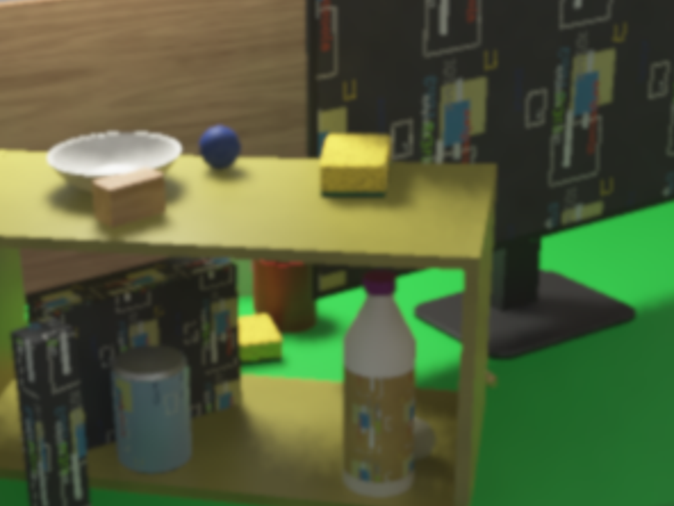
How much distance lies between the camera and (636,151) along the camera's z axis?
5.631ft

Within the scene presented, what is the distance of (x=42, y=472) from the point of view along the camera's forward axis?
1234 millimetres

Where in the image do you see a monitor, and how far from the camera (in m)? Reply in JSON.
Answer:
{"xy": [538, 78], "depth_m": 1.591}

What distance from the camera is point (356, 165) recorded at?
4.284 feet

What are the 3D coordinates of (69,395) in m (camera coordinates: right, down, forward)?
(-0.241, 0.129, 1.223)

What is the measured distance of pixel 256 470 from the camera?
134.0 cm

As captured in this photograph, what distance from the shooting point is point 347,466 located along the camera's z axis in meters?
1.307

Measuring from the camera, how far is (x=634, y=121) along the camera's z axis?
1.698m

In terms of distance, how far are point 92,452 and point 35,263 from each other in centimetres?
62.1

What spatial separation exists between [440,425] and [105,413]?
0.341 metres

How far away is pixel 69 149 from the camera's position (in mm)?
1385

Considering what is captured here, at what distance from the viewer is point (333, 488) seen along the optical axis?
1.311 m

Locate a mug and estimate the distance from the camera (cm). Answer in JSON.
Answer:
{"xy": [283, 295], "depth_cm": 163.8}

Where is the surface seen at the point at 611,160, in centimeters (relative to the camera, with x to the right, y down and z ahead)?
(31.6, -10.6, 169.7)

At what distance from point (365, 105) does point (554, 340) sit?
1.206 feet
